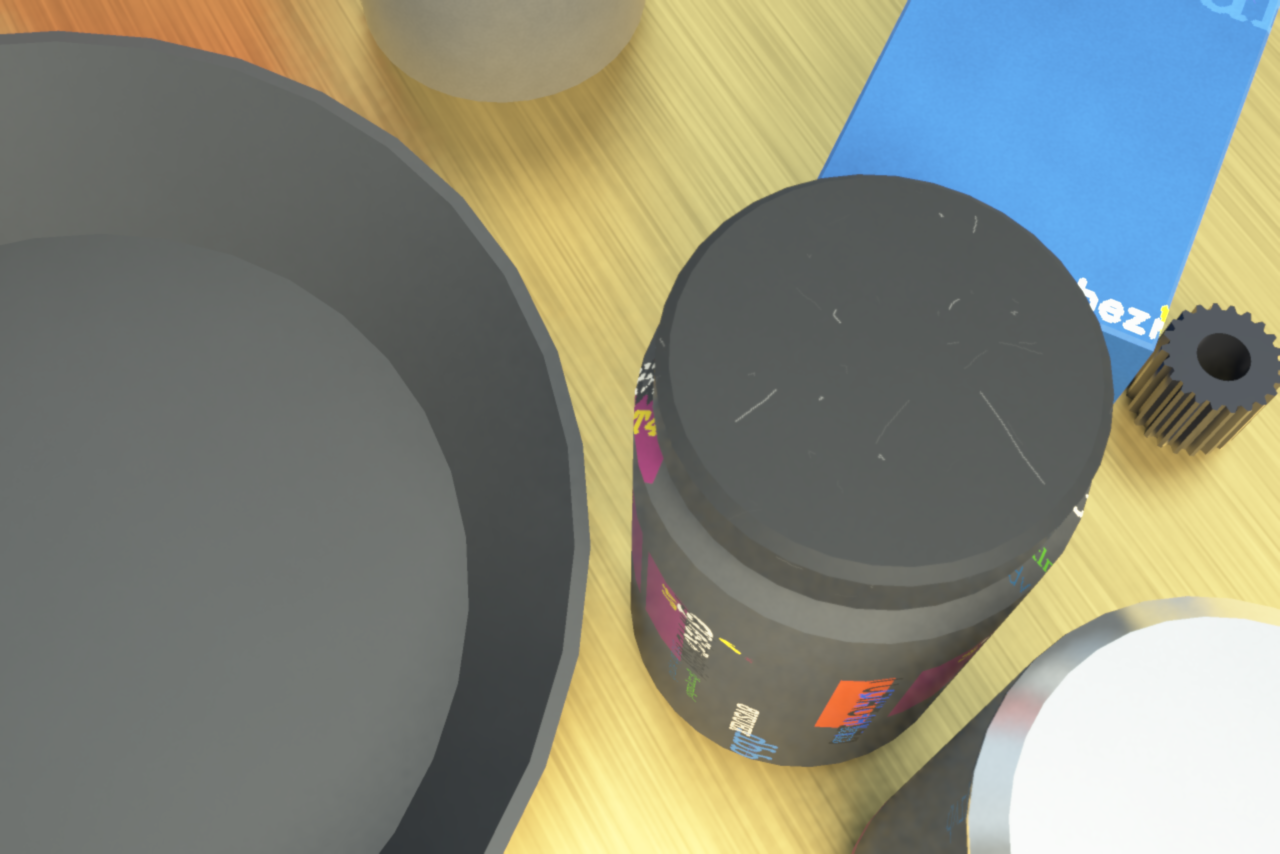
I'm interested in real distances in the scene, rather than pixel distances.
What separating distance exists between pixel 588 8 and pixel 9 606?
0.190 m

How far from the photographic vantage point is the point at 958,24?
28.1 centimetres

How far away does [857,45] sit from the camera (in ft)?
1.208

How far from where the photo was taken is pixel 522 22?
0.333m

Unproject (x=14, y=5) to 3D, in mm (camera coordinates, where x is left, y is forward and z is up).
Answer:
(165, 370, 111)

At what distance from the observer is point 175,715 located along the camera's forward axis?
0.290 meters

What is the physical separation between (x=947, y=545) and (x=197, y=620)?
17.8 cm

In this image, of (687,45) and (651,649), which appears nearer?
(651,649)

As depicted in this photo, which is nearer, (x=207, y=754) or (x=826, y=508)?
(x=826, y=508)

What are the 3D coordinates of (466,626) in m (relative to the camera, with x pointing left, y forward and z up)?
(0.037, 0.298, -0.042)

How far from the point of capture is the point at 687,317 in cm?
19.8

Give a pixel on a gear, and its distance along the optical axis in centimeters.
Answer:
(1197, 397), 30.1 centimeters

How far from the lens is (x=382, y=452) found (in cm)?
31.5

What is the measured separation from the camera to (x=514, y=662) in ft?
0.891

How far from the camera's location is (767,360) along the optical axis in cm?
19.6

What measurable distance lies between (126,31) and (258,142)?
82 millimetres

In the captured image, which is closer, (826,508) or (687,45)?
(826,508)

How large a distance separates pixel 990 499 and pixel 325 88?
236mm
